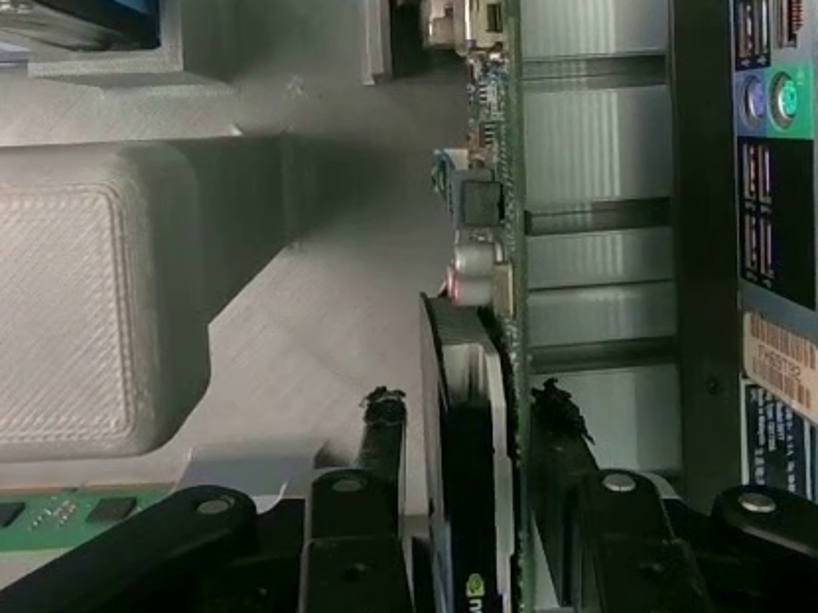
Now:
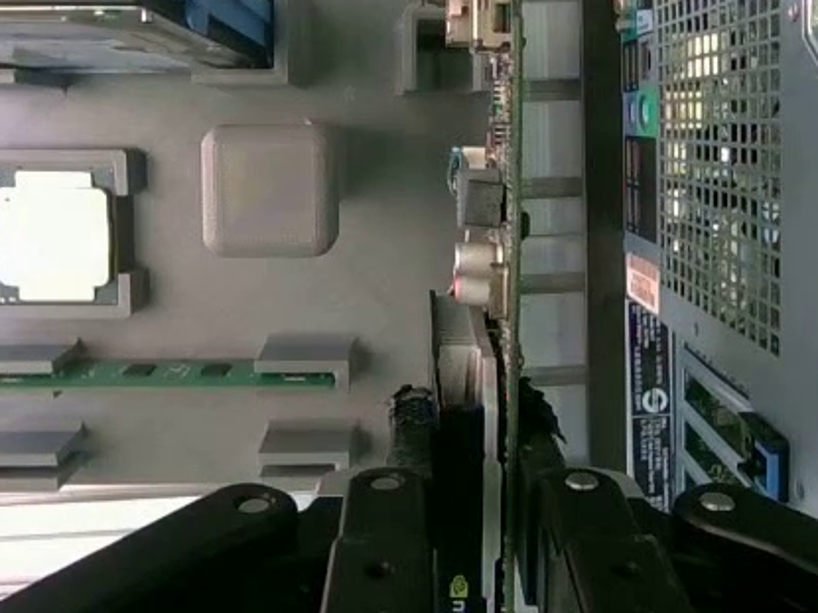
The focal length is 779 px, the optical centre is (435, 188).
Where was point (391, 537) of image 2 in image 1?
on the gripper
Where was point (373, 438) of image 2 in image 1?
hidden
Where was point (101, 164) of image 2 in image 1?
out of view
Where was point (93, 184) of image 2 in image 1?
out of view
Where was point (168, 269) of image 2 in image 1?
hidden
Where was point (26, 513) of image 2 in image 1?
out of view
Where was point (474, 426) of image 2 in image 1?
on the gripper
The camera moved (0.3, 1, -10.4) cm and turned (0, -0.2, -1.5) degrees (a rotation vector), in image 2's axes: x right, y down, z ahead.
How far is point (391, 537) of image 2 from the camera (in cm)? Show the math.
In image 1: it moves with the camera, so can't triangulate
Depth ≈ 9.1 cm
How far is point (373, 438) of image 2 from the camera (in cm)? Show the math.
In image 1: hidden, so can't triangulate
Depth ≈ 32.0 cm
